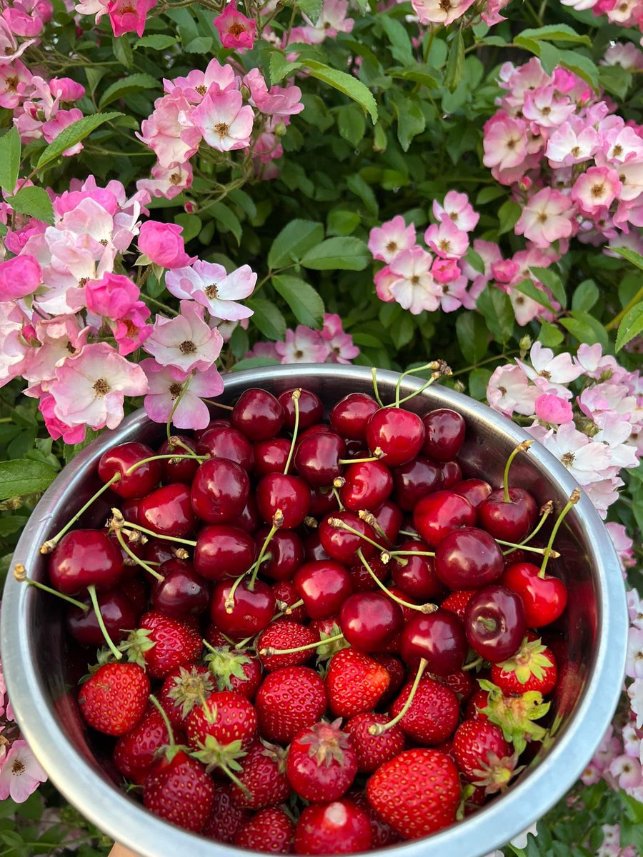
Of the green leaf at (73, 136) and the strawberry at (416, 792), the more distant from the viewpoint is the green leaf.
The true length of the green leaf at (73, 136), not its pixel size, is 40 mm.
The width across the strawberry at (416, 792) works out to 30 mm.
The span of the dark red cherry at (494, 622) from edge to edge is 22 mm.
The distance from the camera to the dark red cherry at (494, 622) is 342 mm.
